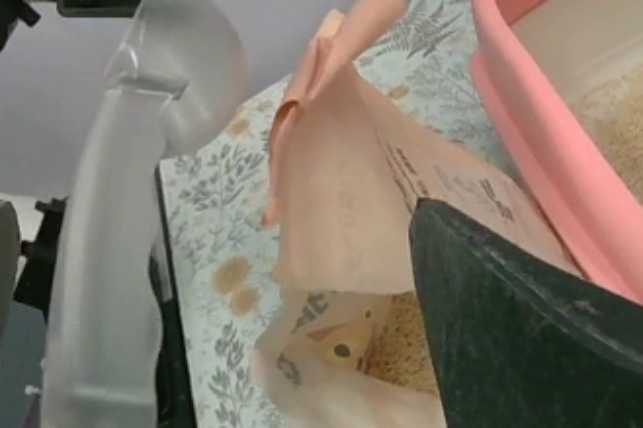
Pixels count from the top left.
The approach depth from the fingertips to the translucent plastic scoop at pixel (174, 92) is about 7.3 centimeters.
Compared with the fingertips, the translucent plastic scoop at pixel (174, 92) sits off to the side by 1.3 centimeters to the left.
